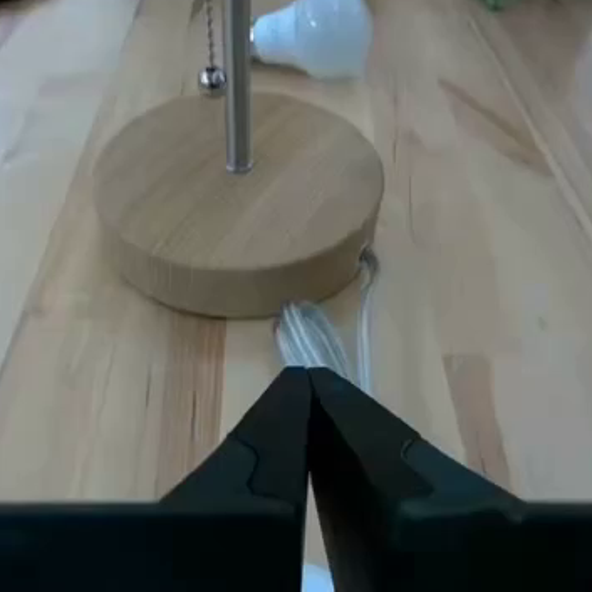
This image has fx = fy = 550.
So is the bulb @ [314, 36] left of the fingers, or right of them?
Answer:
right
